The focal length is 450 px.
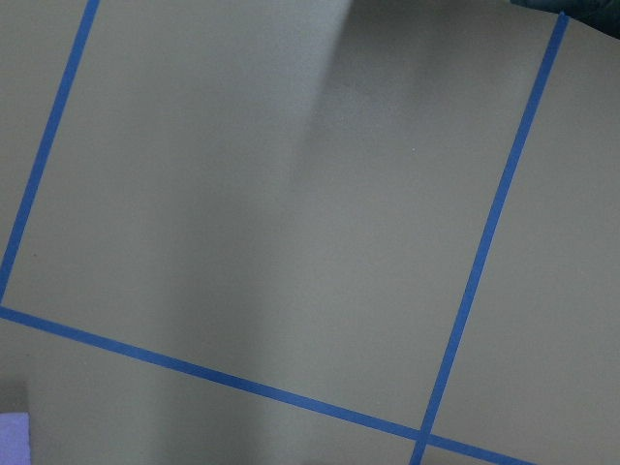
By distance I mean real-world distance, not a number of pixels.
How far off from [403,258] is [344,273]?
0.181 feet

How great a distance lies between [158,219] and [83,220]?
0.065 metres

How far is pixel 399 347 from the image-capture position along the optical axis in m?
0.403

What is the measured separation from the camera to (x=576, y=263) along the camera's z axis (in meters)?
0.407

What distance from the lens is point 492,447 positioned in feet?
1.337

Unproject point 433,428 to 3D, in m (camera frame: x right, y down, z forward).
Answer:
(0.112, 0.180, 0.406)

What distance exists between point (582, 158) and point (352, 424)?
320mm

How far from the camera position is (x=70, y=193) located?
1.288ft

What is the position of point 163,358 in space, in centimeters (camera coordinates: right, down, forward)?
(-13.1, 11.4, 39.7)

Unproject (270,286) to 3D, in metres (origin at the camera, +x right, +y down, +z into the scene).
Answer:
(-0.035, 0.049, 0.399)

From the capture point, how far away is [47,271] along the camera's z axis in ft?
1.290

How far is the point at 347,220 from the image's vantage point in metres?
0.400

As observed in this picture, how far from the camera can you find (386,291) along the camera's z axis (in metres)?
0.402

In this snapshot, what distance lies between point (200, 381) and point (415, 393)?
0.194 m

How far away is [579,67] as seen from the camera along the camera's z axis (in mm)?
404

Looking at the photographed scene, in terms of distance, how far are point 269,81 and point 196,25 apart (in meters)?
0.081

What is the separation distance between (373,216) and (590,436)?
0.939 ft

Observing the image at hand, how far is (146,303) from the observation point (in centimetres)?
39.6
